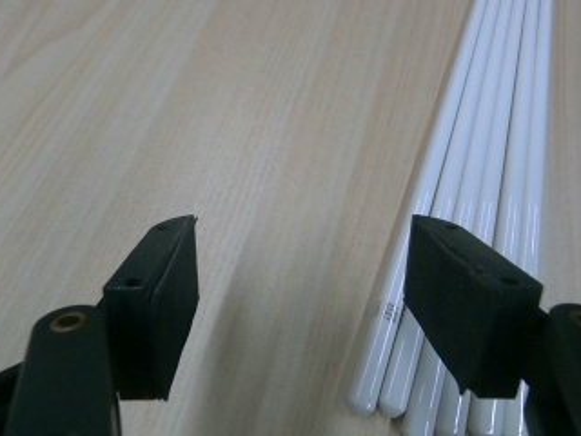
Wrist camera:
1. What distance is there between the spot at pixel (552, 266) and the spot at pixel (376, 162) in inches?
2.8
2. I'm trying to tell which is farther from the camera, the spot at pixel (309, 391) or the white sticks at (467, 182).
white sticks at (467, 182)
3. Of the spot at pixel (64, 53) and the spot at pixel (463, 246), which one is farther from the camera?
spot at pixel (64, 53)
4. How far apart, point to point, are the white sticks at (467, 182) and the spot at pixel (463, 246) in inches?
3.0
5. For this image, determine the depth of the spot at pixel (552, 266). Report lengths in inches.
5.5
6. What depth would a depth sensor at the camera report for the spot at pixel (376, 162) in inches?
6.0
